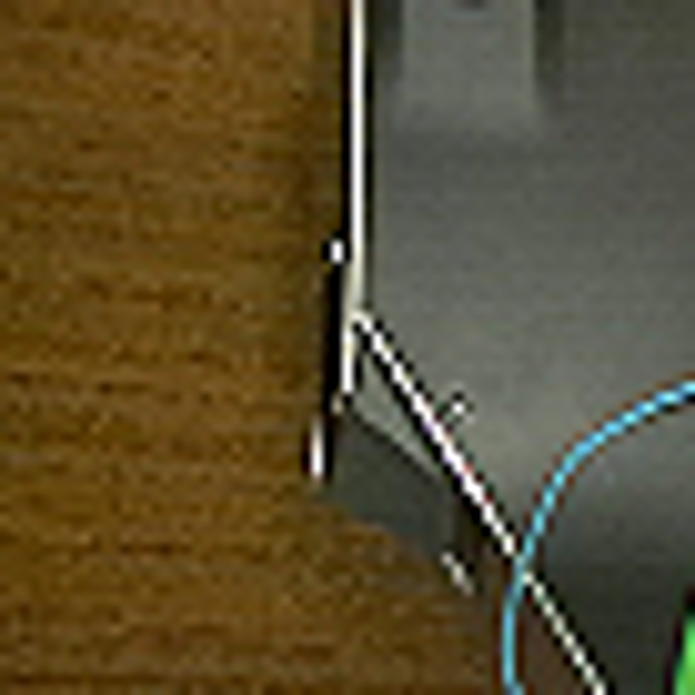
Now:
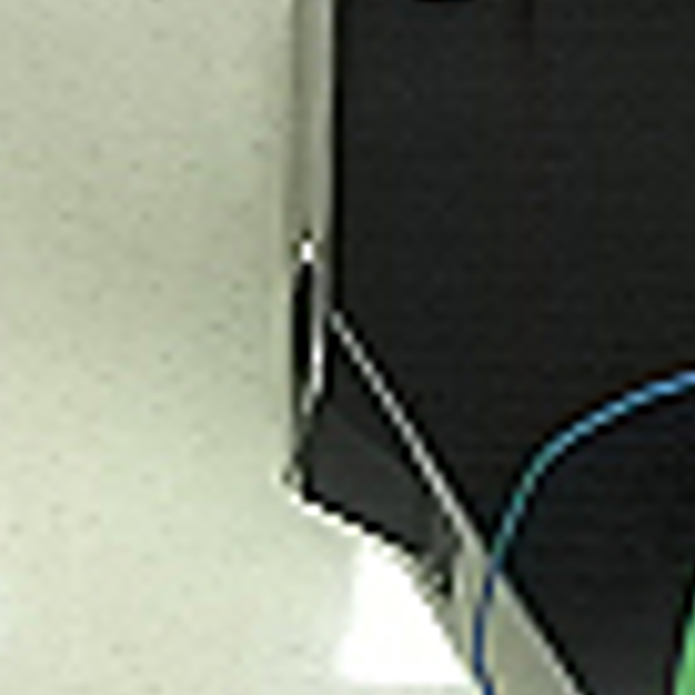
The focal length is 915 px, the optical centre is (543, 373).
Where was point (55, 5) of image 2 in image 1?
out of view
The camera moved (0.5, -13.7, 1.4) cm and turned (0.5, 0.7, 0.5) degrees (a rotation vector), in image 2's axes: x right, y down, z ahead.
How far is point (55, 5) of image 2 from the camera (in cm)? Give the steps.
In image 1: out of view, so can't triangulate
Depth by eye ≈ 67.8 cm
